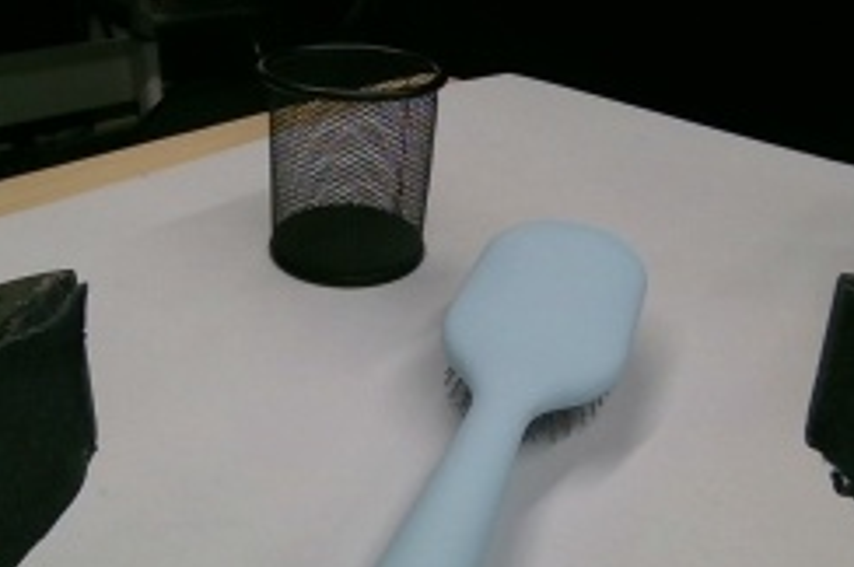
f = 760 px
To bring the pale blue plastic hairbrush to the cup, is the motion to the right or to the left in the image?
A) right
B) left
B) left
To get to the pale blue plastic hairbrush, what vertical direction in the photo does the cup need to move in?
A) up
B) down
B) down
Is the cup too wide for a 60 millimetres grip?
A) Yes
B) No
A) Yes
